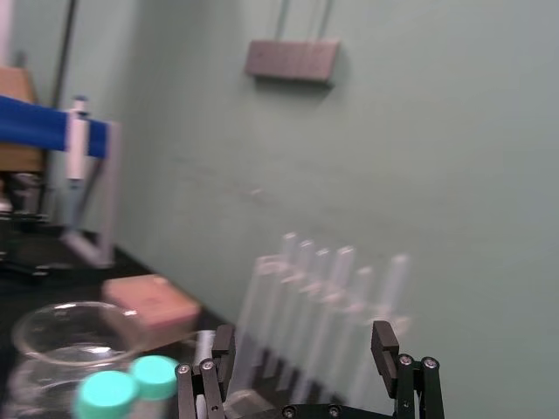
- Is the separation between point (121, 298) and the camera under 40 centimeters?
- no
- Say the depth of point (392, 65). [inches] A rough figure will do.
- 28 inches
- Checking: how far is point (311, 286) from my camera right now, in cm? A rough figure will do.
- 34 centimeters
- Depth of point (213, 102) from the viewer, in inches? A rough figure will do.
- 40 inches
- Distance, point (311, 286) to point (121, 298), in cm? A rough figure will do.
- 29 centimeters
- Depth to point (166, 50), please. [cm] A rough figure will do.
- 116 centimeters
